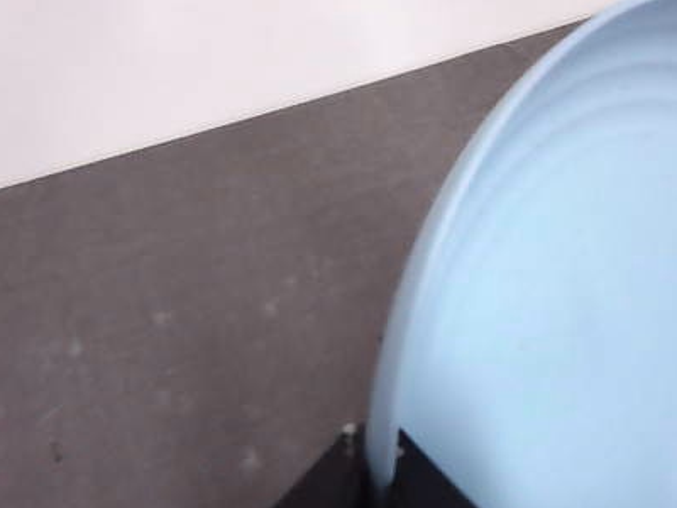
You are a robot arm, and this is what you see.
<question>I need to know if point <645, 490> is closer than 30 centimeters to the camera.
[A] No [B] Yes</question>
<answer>B</answer>
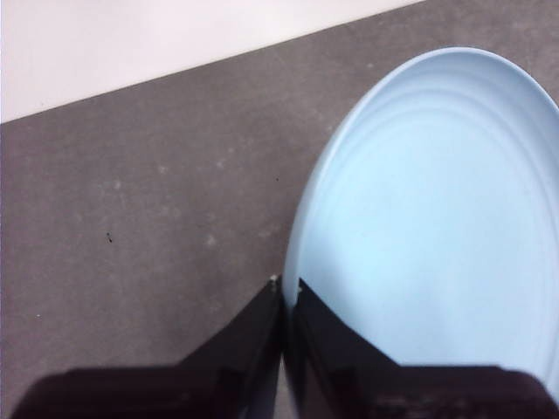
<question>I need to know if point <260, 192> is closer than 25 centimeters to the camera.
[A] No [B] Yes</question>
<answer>A</answer>
